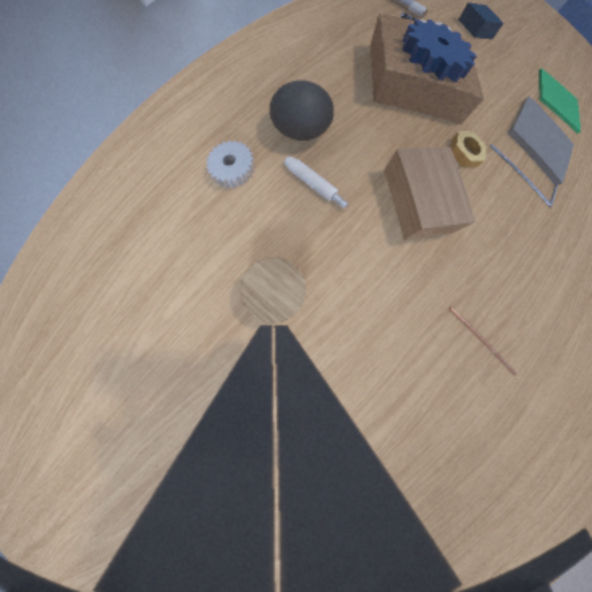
Question: I'm trying to tell which is farther from the camera, the ball at (301, 110) or the nut at (473, 148).
Answer: The nut.

Question: I'm trying to tell which is farther from the camera, pixel (583, 245) or the block at (427, 191).
Answer: Pixel (583, 245).

Question: What's the distance from my viewpoint to the box at (414, 83)?
Answer: ~17.3 centimetres.

Question: If I drew a straight line from the block at (427, 191) to the plug at (314, 181), how long would it be?
Answer: ~7.2 centimetres.

